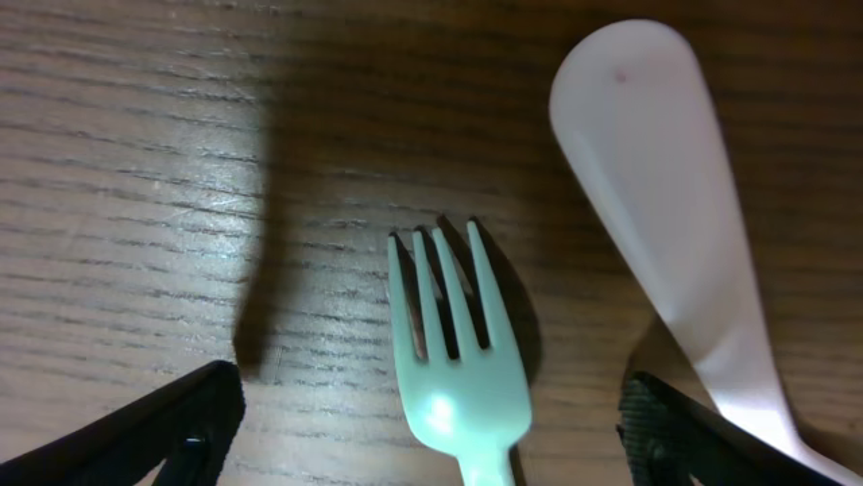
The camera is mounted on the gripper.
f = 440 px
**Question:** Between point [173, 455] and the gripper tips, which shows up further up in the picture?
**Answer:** The gripper tips.

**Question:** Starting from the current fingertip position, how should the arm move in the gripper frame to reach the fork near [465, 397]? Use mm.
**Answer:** 8 millimetres right, then 8 millimetres up, then 7 millimetres back.

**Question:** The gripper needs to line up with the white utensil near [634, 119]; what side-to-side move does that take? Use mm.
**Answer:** 34 millimetres right.

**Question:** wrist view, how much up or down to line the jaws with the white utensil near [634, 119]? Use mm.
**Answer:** 59 millimetres up.

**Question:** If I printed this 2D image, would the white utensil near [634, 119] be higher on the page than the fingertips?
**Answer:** Yes.

